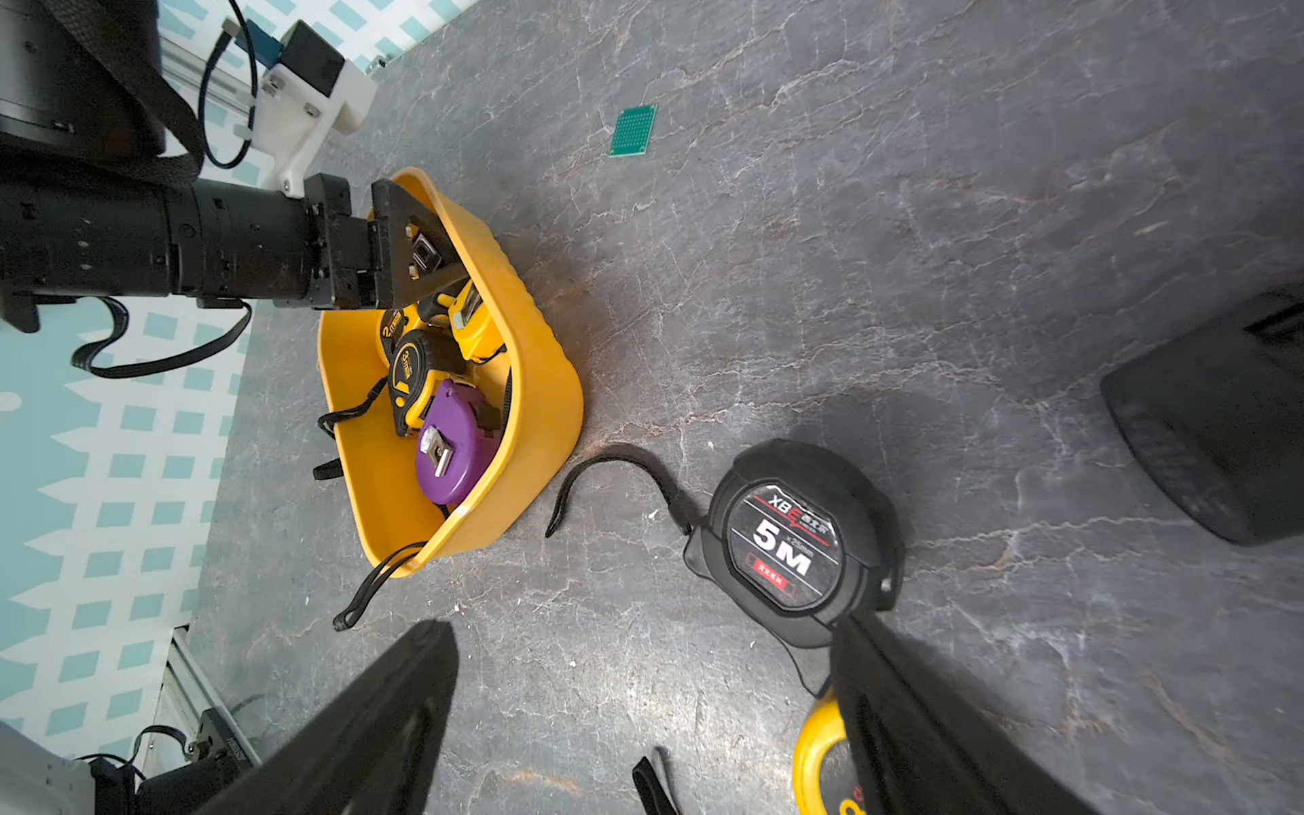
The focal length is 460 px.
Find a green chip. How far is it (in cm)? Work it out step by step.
Location: (631, 137)
Opposite edges: (627, 156), (637, 107)
Apparent span = sqrt((637 - 627)^2 + (156 - 107)^2) = 50 px
Real span ≈ 3.1 cm
Depth = focal length * real span / apparent span = 460 * 3.1 / 50 = 28.5 cm
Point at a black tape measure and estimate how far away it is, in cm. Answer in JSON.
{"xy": [794, 541], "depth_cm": 16.2}
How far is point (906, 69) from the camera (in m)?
0.205
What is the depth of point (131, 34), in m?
0.188
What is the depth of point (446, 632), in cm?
9.4
